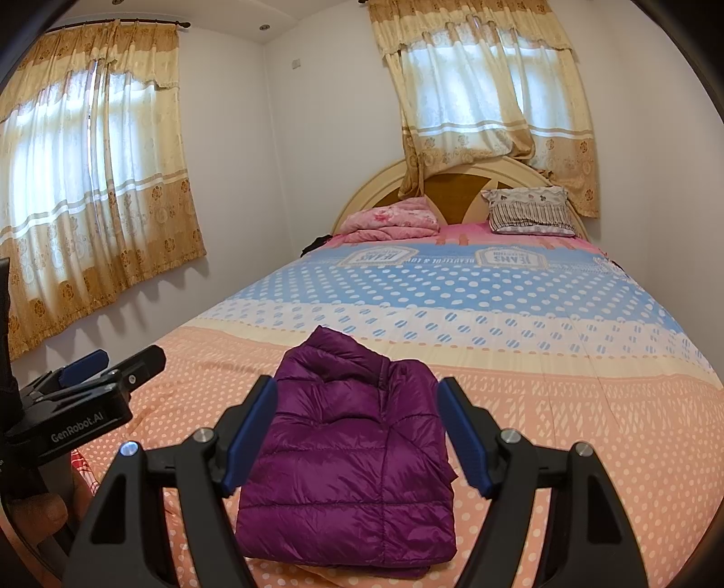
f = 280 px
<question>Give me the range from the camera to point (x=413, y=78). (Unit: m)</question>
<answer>The camera is 1.418 m from point (x=413, y=78).</answer>
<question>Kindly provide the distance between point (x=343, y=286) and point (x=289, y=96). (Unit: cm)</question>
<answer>approx 211.5 cm</answer>
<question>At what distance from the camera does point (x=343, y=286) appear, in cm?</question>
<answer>93.5 cm or so.</answer>
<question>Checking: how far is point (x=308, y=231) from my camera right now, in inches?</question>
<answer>Roughly 95.2 in.</answer>
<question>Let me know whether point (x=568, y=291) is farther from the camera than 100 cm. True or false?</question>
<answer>False</answer>
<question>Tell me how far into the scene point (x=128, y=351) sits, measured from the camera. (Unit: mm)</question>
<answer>Close to 1246 mm.</answer>
